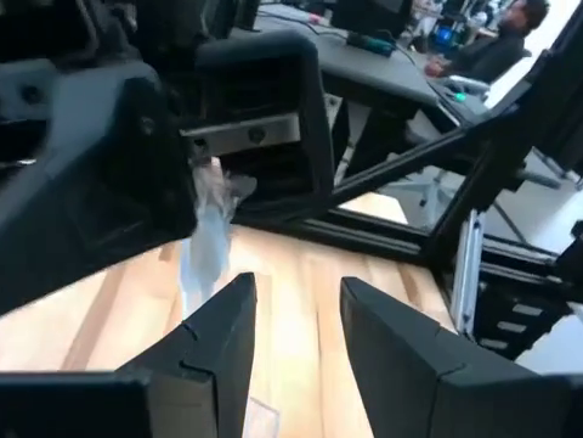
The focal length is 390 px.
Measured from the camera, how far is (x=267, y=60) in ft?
0.41

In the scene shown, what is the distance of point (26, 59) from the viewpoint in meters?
0.13

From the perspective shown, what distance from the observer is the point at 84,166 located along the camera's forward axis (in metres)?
0.10

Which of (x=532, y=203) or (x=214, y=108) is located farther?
(x=532, y=203)

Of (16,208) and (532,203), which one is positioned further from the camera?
(532,203)

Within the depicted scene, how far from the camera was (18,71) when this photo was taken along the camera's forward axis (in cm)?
12.0

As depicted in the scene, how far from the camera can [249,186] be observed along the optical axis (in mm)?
151

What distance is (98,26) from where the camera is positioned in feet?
0.43

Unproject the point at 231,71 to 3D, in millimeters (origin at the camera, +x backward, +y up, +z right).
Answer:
(-129, 49, -20)

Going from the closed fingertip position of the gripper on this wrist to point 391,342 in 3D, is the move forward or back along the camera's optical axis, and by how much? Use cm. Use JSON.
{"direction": "back", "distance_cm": 3.5}

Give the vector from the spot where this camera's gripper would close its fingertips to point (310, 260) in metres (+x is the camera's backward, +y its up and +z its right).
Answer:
(-0.392, -0.033, 0.021)

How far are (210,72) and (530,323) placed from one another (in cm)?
66.4

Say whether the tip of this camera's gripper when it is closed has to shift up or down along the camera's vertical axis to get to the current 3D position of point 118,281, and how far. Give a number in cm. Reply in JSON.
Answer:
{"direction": "down", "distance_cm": 4.3}

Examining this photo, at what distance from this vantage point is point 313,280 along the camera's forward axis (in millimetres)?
476

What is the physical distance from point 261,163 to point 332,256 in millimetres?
387

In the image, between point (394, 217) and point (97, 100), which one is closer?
point (97, 100)

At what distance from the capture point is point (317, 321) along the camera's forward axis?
0.42 meters

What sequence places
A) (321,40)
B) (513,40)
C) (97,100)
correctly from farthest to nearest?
(513,40), (321,40), (97,100)

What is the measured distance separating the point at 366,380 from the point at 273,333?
1.040 ft

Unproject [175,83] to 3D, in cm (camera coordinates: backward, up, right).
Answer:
(-13.3, 4.7, -4.0)

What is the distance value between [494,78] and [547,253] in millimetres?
2367

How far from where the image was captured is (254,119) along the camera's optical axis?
0.13 meters

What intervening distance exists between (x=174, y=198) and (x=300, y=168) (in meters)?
0.05

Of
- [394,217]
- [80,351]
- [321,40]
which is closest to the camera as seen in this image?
[80,351]

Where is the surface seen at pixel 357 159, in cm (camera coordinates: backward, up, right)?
(-90.7, 13.3, 14.8)

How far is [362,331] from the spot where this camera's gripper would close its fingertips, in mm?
25

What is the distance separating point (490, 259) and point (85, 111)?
0.63m
